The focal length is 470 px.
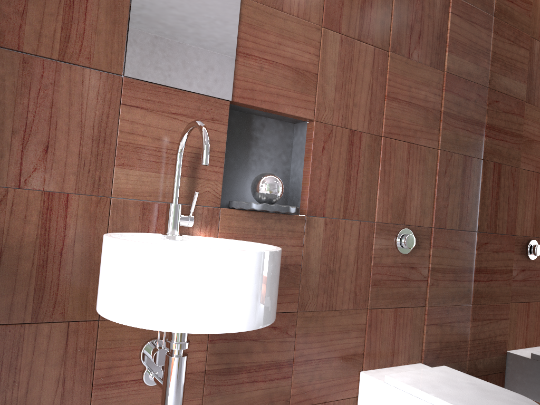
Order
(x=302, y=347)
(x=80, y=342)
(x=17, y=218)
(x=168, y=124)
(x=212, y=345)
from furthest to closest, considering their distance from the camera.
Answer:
(x=302, y=347) > (x=212, y=345) > (x=168, y=124) > (x=80, y=342) > (x=17, y=218)

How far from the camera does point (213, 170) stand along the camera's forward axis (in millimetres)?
1365

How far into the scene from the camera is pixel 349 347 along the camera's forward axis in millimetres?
1667

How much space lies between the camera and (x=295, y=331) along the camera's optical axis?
1.54 meters

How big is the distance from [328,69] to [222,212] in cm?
62

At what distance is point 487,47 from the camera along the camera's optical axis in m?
2.04

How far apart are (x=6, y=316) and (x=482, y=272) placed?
5.83ft

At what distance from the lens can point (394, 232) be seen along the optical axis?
1.77 m

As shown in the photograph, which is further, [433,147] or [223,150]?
[433,147]

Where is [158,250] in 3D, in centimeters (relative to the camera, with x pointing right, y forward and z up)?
(-22, 91, -9)

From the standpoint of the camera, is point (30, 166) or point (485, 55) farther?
point (485, 55)

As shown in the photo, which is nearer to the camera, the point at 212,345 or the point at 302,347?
the point at 212,345

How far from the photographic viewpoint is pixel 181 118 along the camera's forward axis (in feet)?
4.29

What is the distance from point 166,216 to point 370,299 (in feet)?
2.82

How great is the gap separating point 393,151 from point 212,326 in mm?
1105

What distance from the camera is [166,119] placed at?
50.6 inches

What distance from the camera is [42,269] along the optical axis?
3.70 ft

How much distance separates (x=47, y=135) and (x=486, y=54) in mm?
1804

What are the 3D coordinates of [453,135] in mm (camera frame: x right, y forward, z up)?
(760, 1934, 278)

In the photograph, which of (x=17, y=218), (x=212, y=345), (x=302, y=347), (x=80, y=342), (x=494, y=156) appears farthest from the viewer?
(x=494, y=156)

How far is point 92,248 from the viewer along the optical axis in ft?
3.90

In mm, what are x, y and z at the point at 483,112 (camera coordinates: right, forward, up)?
(932, 2038, 392)

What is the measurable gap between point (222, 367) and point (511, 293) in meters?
1.23
